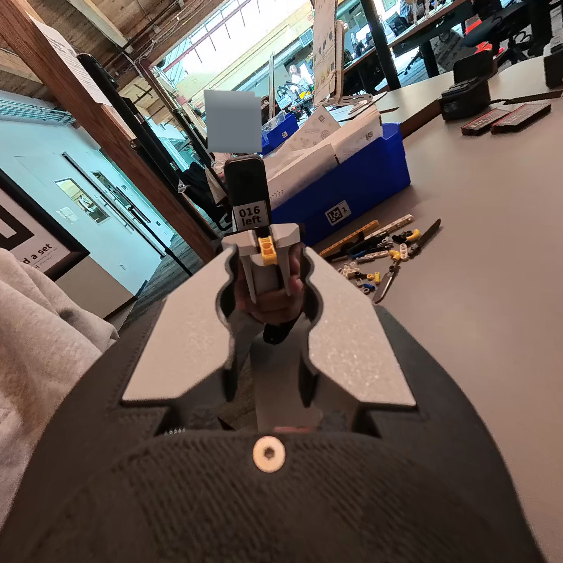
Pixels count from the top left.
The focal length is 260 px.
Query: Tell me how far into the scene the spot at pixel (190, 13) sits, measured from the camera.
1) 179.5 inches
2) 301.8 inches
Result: 1) 179.5 inches
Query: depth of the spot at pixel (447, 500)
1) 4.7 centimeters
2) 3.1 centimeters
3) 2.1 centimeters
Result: 1) 4.7 centimeters
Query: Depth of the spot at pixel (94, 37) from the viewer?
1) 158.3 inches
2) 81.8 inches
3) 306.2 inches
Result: 1) 158.3 inches
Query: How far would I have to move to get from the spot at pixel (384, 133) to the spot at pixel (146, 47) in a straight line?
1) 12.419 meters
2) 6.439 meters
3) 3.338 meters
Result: 2) 6.439 meters
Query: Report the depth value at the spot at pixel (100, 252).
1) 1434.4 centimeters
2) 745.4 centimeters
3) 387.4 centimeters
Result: 3) 387.4 centimeters
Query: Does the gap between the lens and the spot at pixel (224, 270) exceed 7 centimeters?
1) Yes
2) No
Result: 1) Yes
